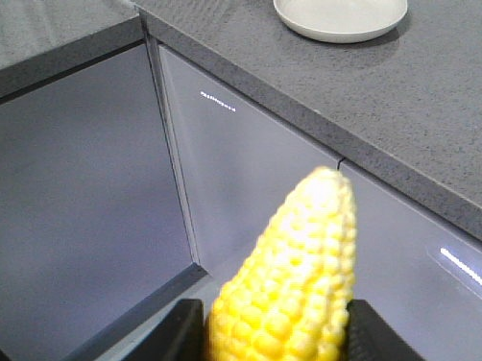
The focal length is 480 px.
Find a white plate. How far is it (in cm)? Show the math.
Location: (335, 21)
Endpoints: (283, 21), (398, 21)
Apparent size = 398 - 283 = 115 px
Actual size ~ 16.8 cm
Depth = focal length * actual size / apparent size = 480 * 16.8 / 115 = 70.1 cm
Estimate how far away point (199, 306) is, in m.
0.11
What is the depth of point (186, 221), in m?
1.25
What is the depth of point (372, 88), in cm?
63.6
